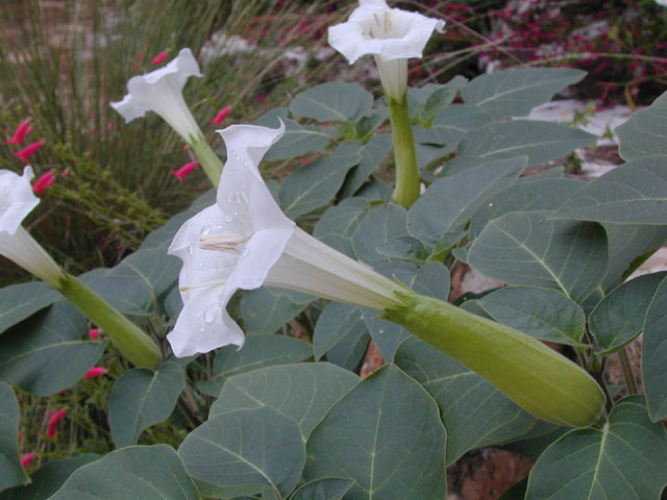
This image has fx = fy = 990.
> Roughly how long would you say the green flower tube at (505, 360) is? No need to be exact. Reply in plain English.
I'd say 9 cm.
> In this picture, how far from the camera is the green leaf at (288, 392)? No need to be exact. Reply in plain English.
Depth: 43 cm.
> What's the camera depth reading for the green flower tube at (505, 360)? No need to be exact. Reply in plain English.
Approximately 39 cm.
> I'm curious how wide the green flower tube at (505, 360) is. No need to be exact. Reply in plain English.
Around 2 cm across.
